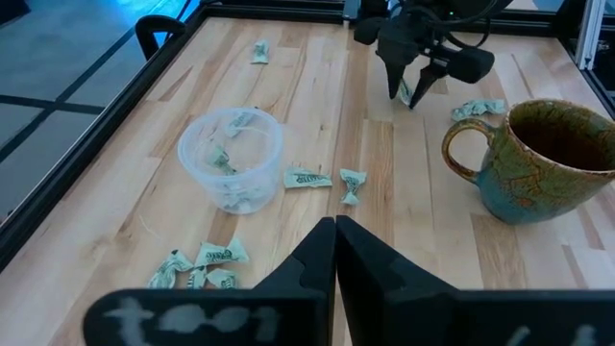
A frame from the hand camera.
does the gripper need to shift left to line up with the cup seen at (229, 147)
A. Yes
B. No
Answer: A.
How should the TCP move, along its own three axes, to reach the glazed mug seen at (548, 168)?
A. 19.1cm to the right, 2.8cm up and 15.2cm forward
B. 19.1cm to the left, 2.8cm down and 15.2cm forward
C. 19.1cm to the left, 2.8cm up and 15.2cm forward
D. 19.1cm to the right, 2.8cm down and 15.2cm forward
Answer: D.
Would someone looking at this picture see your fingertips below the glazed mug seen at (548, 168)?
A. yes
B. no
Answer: A.
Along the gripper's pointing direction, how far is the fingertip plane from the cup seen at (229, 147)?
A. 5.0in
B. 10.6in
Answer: B.
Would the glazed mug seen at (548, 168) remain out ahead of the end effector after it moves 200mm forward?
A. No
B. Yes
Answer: A.
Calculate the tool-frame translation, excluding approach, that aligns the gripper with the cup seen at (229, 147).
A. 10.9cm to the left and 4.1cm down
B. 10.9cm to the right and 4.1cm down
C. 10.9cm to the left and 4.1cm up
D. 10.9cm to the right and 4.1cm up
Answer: A.
